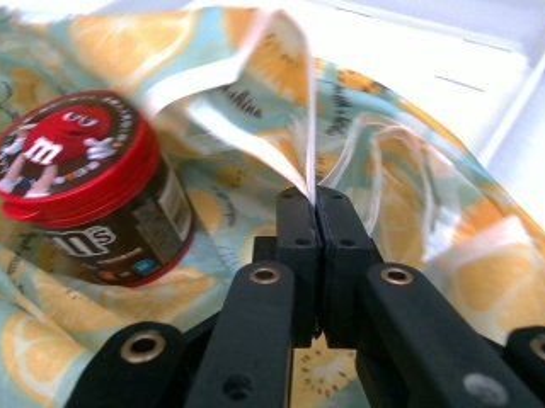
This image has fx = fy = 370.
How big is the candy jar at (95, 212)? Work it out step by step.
True span ≈ 9.1 cm
Endpoints: (41, 105), (132, 286)
Span in pixels = √((132 - 41)² + (286 - 105)²) = 203 px
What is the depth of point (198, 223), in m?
0.201
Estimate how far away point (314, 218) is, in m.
0.094
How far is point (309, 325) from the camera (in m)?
0.080
